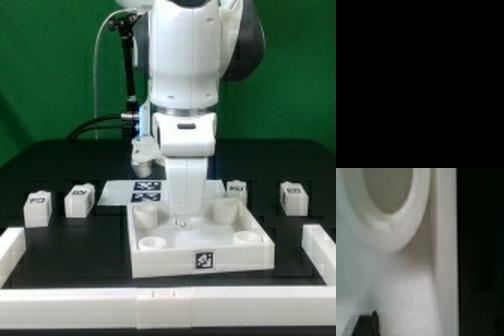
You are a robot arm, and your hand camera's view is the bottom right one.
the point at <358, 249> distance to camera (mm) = 75
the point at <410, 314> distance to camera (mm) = 85
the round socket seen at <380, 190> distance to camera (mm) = 69
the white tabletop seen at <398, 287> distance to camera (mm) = 81
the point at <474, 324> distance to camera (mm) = 94
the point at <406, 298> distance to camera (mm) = 83
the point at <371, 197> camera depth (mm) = 69
